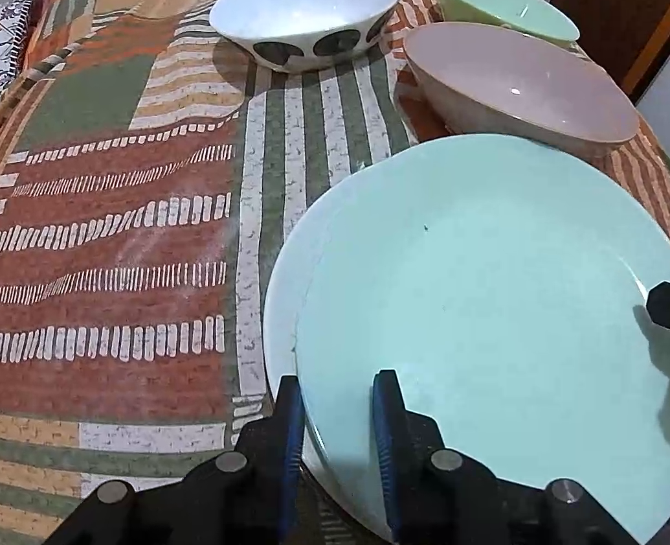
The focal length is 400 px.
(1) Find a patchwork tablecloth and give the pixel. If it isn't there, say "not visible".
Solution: 95,227
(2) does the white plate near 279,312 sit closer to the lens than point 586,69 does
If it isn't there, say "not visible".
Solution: yes
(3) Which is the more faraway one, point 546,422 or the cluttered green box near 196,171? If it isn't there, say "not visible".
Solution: not visible
